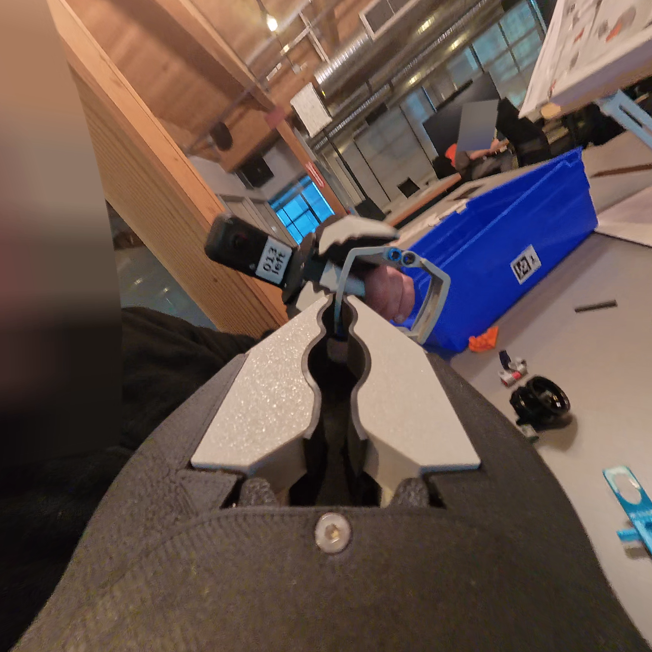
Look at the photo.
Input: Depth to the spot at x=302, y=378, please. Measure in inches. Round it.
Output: Around 3 inches.
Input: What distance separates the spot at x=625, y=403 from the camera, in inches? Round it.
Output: Around 8 inches.
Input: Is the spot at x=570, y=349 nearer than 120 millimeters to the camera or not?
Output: No.
